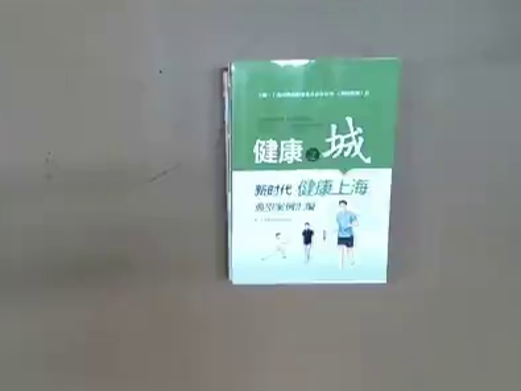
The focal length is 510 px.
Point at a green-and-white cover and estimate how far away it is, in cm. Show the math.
Position in the image: (310, 122)
Edges: (311, 60), (311, 283)
Size in pixels = 283 − 60 = 223 px
Physical size ≈ 23.9 cm
Depth = focal length × physical size / size in pixels = 510 × 23.9 / 223 = 54.7 cm
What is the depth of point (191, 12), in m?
0.550
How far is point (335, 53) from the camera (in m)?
0.558
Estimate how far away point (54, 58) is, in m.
0.560
